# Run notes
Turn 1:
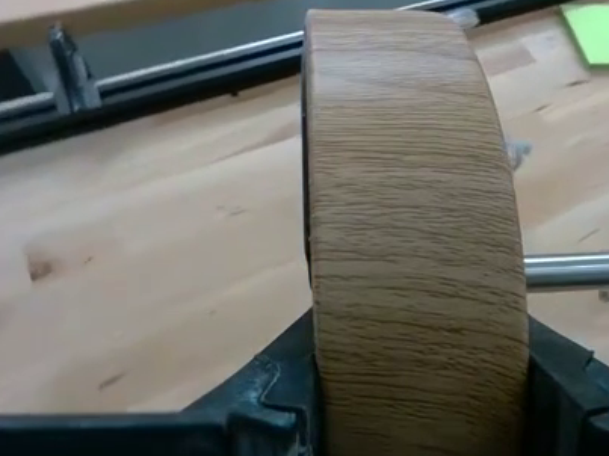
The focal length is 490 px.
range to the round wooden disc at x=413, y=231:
77 mm
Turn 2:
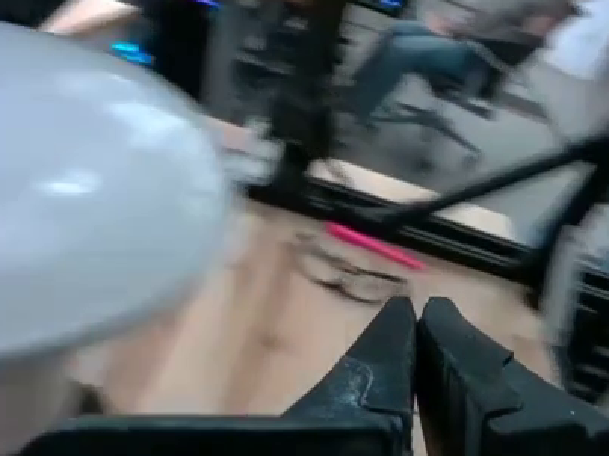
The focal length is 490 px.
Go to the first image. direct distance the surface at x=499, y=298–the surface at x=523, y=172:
302 mm
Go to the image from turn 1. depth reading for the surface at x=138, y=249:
310 mm
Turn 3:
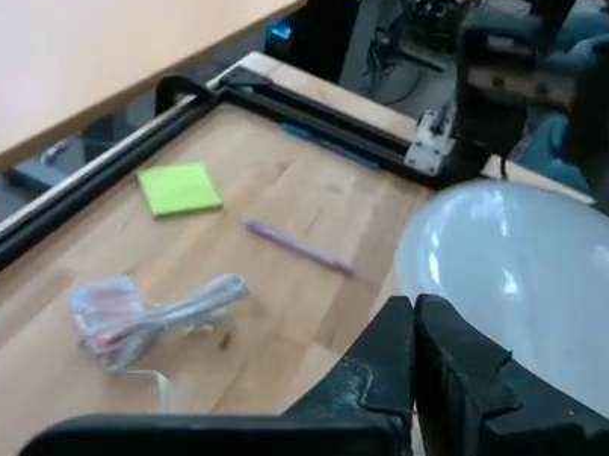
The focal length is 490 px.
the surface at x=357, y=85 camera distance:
2294 mm
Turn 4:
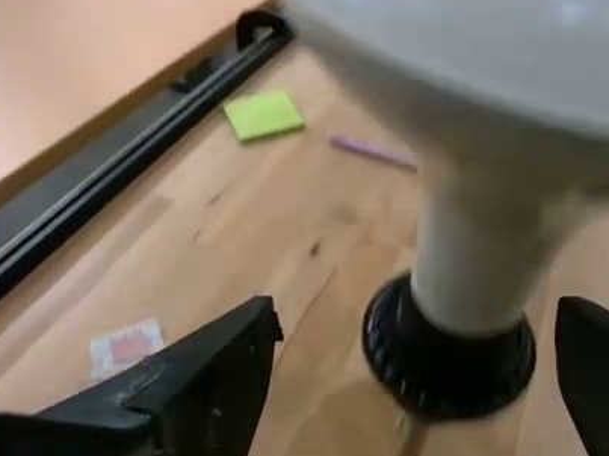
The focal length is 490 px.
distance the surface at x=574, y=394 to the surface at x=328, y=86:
570 mm
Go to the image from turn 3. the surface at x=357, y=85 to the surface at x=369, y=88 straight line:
242 mm
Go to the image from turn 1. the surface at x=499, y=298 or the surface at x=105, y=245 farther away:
the surface at x=105, y=245
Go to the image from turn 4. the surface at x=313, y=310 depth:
395 mm
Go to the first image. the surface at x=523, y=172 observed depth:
341 mm
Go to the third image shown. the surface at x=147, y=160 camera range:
610 mm
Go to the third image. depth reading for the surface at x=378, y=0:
2025 mm
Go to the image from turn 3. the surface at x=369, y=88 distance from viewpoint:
2514 mm
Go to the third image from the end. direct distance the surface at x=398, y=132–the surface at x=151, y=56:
1410 mm
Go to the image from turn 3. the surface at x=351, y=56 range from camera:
2208 mm
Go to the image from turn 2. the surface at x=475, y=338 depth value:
78 mm
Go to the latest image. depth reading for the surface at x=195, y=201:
489 mm
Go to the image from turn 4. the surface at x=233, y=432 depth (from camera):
83 mm
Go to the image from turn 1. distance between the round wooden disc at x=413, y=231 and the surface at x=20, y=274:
289 mm
